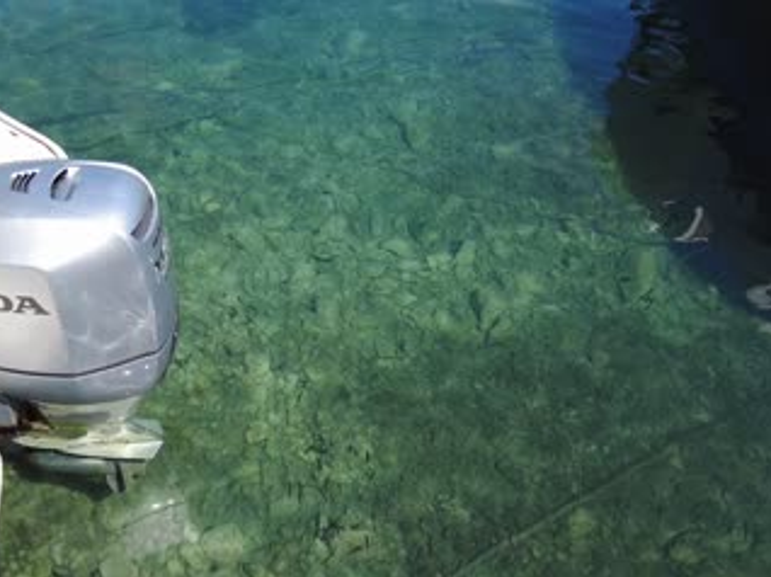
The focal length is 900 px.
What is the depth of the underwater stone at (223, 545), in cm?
265.0
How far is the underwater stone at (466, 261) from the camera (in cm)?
379.4
